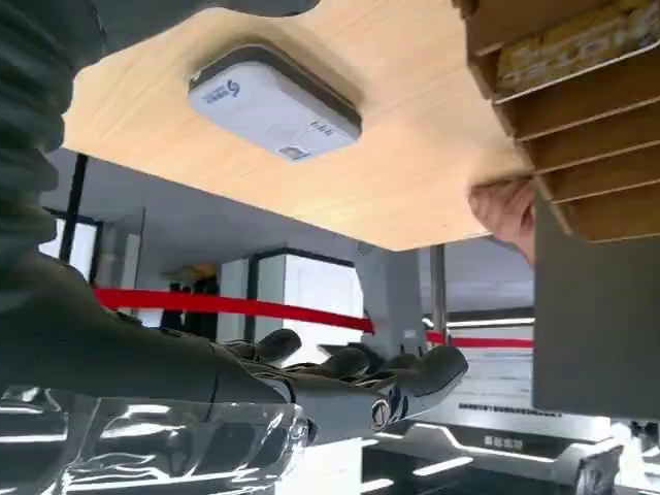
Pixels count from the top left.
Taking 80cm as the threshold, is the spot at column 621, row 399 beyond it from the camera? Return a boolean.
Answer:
false
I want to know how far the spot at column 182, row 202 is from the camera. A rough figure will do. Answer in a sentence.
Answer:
Measured from the camera, the spot at column 182, row 202 is 285cm away.
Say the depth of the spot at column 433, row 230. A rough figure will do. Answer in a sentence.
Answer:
From the lens, the spot at column 433, row 230 is about 71cm away.
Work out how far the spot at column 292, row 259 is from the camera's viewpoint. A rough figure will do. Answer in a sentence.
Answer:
The depth at the spot at column 292, row 259 is 378cm.
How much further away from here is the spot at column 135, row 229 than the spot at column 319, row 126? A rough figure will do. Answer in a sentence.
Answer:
Compared with the spot at column 319, row 126, the spot at column 135, row 229 is farther from the lens by 279cm.
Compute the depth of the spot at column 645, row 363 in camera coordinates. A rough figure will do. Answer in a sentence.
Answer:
In this image, the depth of the spot at column 645, row 363 is roughly 31cm.
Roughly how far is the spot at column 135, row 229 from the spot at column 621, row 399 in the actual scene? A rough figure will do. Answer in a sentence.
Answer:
In the real scene, the spot at column 135, row 229 and the spot at column 621, row 399 are separated by 323cm, point to point.
